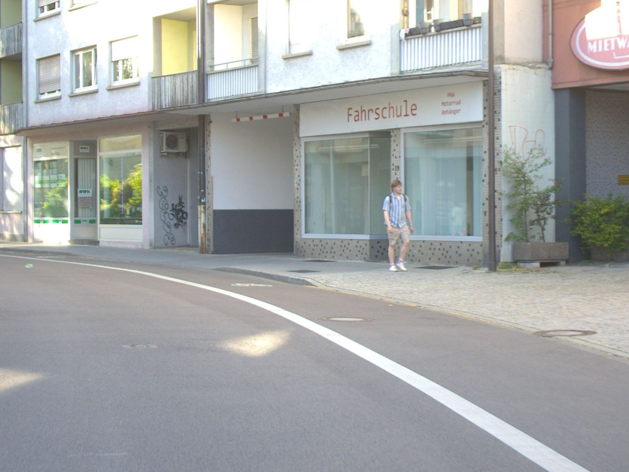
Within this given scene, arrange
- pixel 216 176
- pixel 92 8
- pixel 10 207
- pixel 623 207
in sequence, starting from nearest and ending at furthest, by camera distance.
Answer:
pixel 623 207 → pixel 216 176 → pixel 92 8 → pixel 10 207

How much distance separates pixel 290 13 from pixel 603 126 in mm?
9591

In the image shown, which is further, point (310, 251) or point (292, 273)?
point (310, 251)

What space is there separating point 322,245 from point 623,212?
8685 mm

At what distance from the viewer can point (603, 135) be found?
29985mm

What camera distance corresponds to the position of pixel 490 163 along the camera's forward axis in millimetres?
30564

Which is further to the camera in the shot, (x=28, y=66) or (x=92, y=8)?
(x=28, y=66)

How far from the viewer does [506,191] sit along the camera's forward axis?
93.8ft

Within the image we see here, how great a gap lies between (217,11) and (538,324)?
72.8 ft

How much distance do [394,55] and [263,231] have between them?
9.12 metres

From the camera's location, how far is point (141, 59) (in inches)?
1812

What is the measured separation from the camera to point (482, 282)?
2557 cm

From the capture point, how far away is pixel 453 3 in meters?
32.1

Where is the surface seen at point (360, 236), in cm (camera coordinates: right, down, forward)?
(107, 1, 3366)

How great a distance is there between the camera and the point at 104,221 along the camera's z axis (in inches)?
1891

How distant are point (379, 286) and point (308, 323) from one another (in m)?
7.18

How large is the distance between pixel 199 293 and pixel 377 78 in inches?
347

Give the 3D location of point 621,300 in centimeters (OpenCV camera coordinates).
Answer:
(459, 96, 2159)

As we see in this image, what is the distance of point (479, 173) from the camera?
3100 cm

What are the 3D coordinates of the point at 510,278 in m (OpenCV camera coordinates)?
(3.54, 0.75, 26.10)

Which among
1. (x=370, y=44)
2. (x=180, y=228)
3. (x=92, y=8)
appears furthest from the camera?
(x=92, y=8)

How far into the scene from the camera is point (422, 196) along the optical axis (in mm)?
31741

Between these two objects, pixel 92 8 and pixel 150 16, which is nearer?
pixel 150 16
